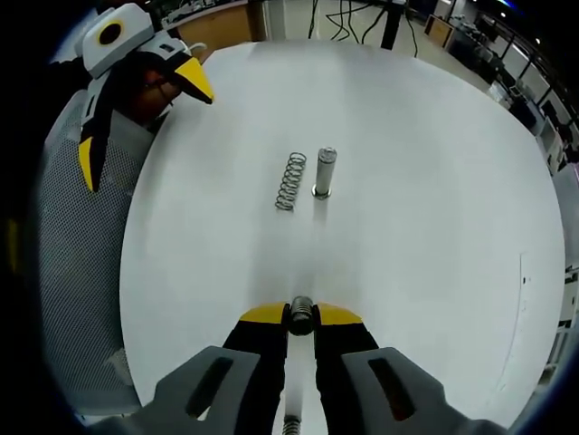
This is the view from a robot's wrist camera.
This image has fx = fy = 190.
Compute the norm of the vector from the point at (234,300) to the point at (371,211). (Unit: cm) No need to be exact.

The real-world distance between the point at (234,300) and the point at (371,211) is approximately 14 cm.

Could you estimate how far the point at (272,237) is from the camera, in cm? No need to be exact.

The z-distance from the camera to the point at (272,237) is 16 cm.

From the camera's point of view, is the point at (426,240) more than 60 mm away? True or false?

True

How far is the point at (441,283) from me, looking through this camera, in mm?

The point at (441,283) is at a depth of 139 mm.

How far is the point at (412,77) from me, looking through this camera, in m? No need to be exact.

Looking through the camera, the point at (412,77) is about 0.22 m away.

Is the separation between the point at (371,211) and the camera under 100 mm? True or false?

False

